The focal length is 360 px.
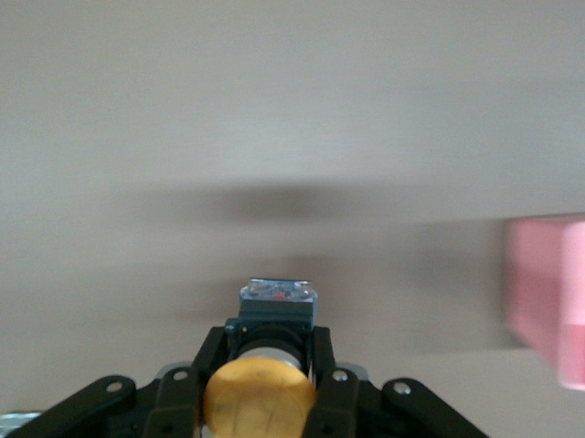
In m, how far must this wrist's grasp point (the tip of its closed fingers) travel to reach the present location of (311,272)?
0.123

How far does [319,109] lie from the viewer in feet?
0.879

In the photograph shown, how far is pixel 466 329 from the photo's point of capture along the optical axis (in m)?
0.293

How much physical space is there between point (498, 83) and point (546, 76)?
37 millimetres

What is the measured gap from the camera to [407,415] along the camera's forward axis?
3.85 inches

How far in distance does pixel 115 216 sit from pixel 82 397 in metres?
0.194

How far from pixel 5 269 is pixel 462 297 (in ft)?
1.208

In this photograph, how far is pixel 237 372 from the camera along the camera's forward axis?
0.113 metres

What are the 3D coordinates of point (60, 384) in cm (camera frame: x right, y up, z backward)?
(-19.4, -13.6, -29.0)

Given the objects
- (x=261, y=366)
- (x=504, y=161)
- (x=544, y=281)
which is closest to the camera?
(x=261, y=366)

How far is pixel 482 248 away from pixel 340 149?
0.140 metres

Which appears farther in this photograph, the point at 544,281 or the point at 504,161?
the point at 504,161

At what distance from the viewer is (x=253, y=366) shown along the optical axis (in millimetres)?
114

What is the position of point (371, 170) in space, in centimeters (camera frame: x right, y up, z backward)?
(5.9, 3.9, -27.4)

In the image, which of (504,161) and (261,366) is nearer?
(261,366)

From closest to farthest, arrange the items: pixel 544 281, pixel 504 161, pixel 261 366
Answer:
pixel 261 366, pixel 544 281, pixel 504 161

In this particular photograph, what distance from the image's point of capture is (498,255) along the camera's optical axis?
0.285 meters

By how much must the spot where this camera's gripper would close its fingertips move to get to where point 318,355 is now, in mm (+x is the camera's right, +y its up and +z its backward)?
(20, 9, 32)

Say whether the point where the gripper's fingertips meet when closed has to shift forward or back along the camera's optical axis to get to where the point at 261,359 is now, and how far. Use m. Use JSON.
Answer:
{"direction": "back", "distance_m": 0.048}

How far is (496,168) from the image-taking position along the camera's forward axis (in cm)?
27.6

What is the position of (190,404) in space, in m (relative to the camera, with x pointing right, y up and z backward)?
(-0.029, -0.052, -0.098)

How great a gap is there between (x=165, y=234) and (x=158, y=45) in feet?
0.466

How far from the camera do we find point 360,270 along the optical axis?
0.932 feet

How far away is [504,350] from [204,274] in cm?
25.8

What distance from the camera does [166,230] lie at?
0.909 feet

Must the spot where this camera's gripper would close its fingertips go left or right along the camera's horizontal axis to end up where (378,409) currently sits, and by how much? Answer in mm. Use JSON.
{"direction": "right", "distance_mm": 36}

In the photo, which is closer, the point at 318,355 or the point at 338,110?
the point at 318,355
